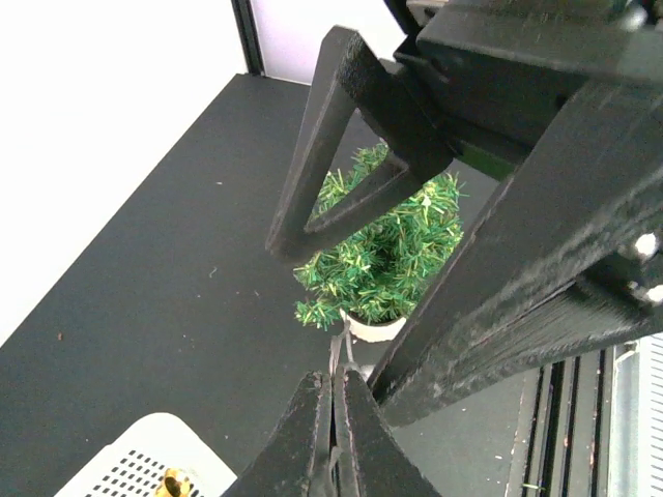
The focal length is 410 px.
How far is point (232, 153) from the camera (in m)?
0.781
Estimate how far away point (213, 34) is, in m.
0.817
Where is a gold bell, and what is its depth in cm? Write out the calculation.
Position in the image: (178, 476)
Edge pixels: (161, 482), (190, 482)
Size in pixels = 190 − 161 = 29 px
True size ≈ 3.3 cm
Distance from the camera = focal length × true size ÷ size in pixels = 410 × 3.3 ÷ 29 = 46.7 cm
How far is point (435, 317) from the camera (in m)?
0.079
